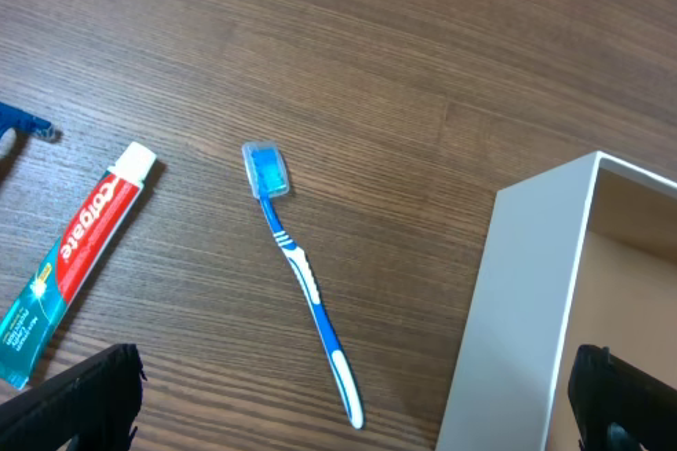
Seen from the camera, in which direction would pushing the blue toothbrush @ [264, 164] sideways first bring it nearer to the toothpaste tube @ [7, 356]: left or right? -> Left
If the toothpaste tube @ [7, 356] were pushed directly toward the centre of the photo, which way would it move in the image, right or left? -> Right
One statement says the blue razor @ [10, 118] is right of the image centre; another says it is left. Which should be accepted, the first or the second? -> The second
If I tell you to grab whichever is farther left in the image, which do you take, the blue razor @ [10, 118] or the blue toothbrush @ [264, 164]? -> The blue razor
